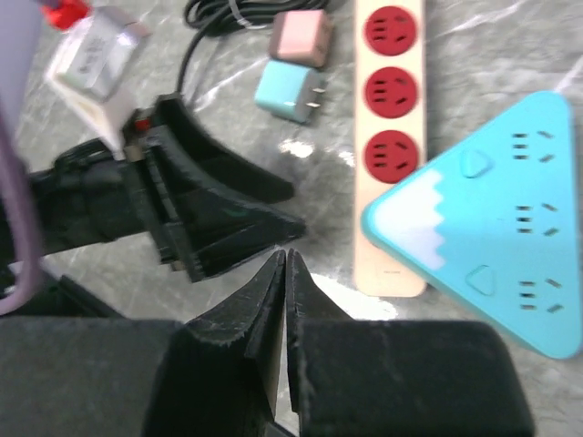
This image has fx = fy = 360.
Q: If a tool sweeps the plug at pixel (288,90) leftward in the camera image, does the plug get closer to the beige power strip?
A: No
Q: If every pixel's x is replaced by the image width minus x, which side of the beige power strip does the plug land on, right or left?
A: Right
